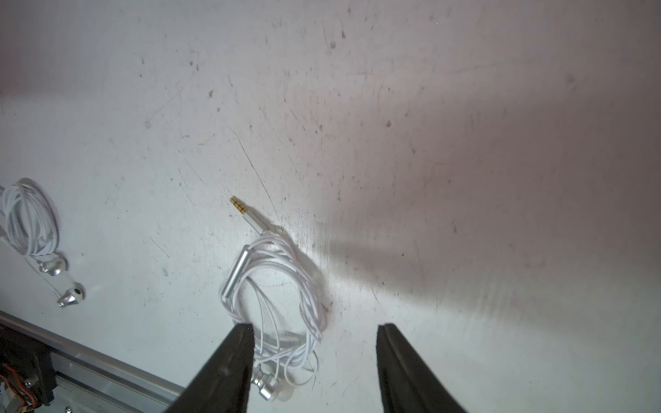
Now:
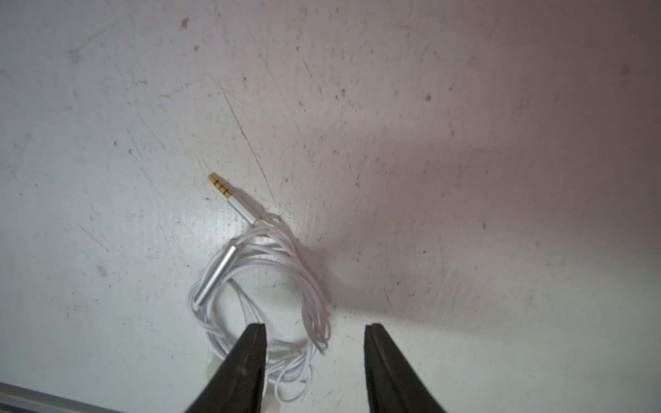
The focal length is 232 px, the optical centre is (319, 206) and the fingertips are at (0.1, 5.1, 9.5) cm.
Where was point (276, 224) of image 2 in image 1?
[280, 233]
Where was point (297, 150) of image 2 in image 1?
[291, 174]
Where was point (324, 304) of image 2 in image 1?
[320, 300]
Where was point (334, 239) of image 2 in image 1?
[325, 245]
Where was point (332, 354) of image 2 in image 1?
[333, 347]
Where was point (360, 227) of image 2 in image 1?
[345, 234]
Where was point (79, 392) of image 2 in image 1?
[151, 367]
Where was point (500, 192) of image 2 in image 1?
[464, 199]
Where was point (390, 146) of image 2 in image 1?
[362, 166]
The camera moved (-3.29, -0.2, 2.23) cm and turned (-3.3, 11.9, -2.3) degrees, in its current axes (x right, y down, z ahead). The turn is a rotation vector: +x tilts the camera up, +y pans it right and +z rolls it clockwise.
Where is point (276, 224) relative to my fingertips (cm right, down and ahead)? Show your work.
Match in image 1: (280, 233)
Lens distortion: small
Without the rotation = (280, 233) rotated by (3.3, -11.9, 2.3) degrees = (227, 218)
Parallax in x = 227 - 276 = -49 px
Pixels from centre = 227 - 319 = -92 px
Depth = (focal length * move right - pixels from centre * move ahead) / parallax = (232 * (-3.29) - (-92) * 2.23) / (-49) = (-763.28 - (-205.16)) / (-49) = -558.12 / (-49) = 11.4 cm
Right of the camera = (x - centre x) * depth / focal length = (276 - 319) * 11.4 / 232 = -2.1 cm
Down from the camera = (y - centre y) * depth / focal length = (224 - 206) * 11.4 / 232 = 0.9 cm
From the fingertips = (right, down, depth) - fingertips = (-2.1, 0.9, 11.4) - (0.1, 5.1, 9.5) = (-2.2, -4.2, 1.9) cm
Between the fingers? no
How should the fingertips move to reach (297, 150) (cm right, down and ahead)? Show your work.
Match in image 1: (291, 174)
Lens distortion: small
Without the rotation = (291, 174) rotated by (3.3, -11.9, 2.3) degrees = (241, 156)
Parallax in x = 241 - 297 = -56 px
Pixels from centre = 241 - 319 = -78 px
Depth = (focal length * move right - pixels from centre * move ahead) / parallax = (232 * (-3.29) - (-78) * 2.23) / (-56) = (-763.28 - (-173.94)) / (-56) = -589.34 / (-56) = 10.5 cm
Right of the camera = (x - centre x) * depth / focal length = (297 - 319) * 10.5 / 232 = -1.0 cm
Down from the camera = (y - centre y) * depth / focal length = (150 - 206) * 10.5 / 232 = -2.5 cm
From the fingertips = (right, down, depth) - fingertips = (-1.0, -2.5, 10.5) - (0.1, 5.1, 9.5) = (-1.1, -7.6, 1.0) cm
Between the fingers? no
